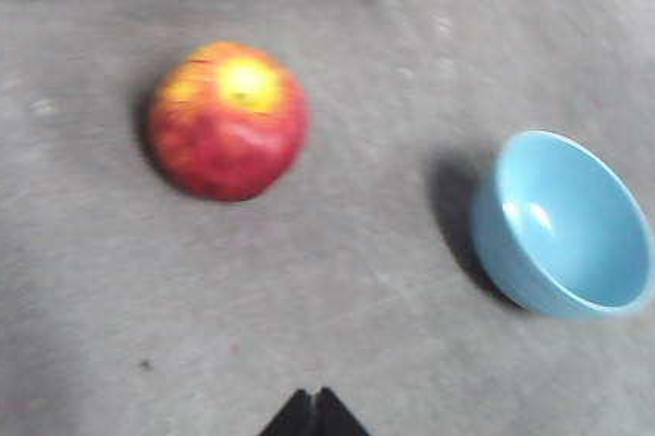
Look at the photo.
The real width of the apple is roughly 0.079 m.
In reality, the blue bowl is 0.113 m wide.
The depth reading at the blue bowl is 0.482 m.
